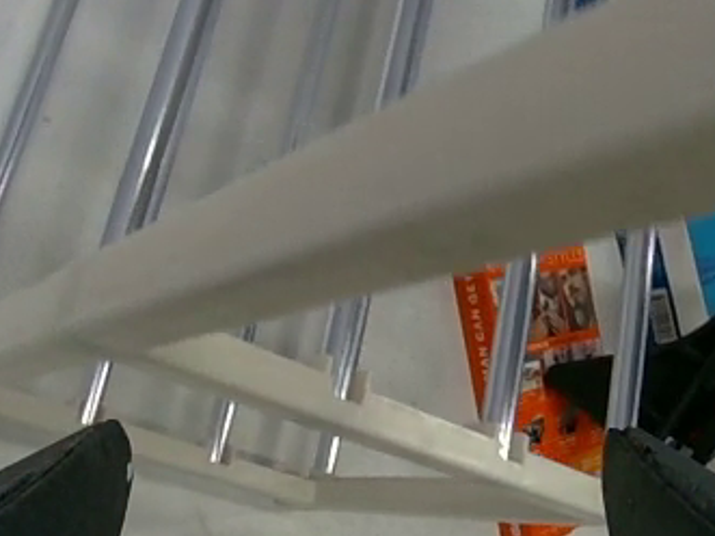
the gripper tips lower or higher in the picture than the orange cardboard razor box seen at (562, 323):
lower
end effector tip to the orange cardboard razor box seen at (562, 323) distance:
40 cm
